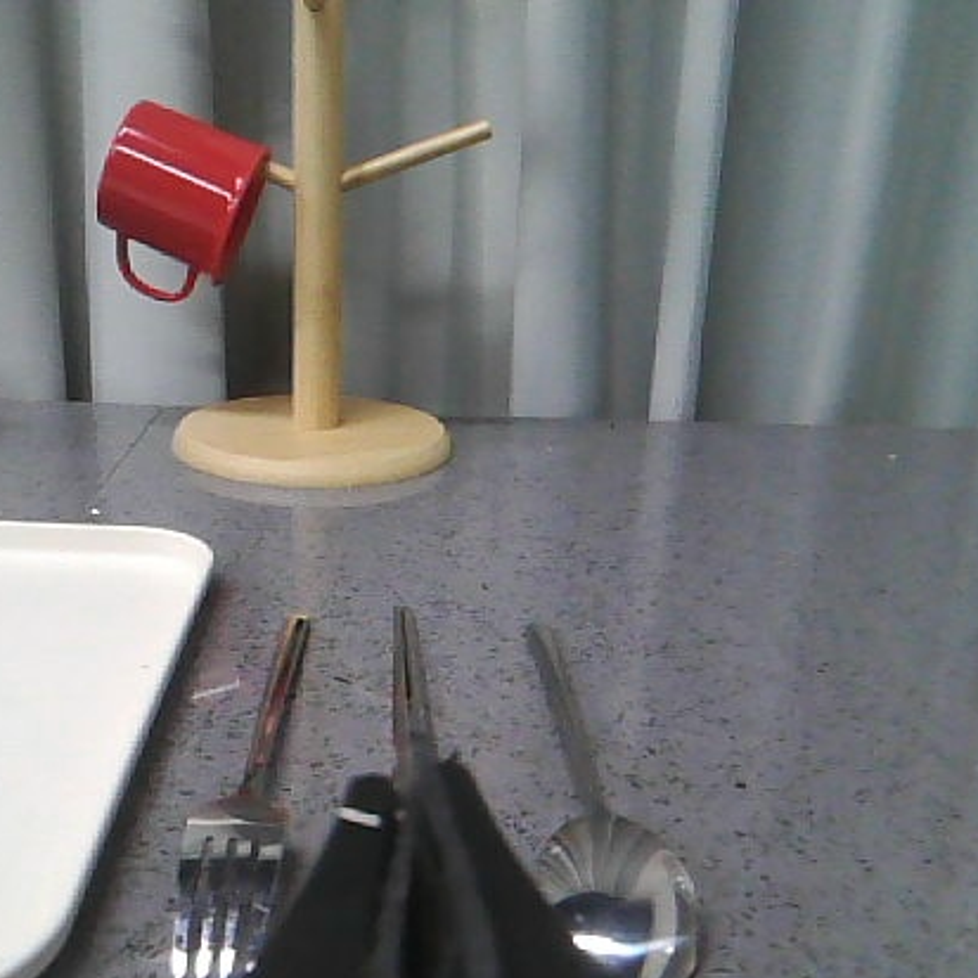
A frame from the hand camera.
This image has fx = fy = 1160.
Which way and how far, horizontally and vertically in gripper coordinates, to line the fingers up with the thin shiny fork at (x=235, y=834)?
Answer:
4.1 cm to the left, 9.1 cm down.
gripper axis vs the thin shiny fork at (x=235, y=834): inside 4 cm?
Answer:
No.
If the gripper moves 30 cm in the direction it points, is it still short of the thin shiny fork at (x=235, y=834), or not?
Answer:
No.
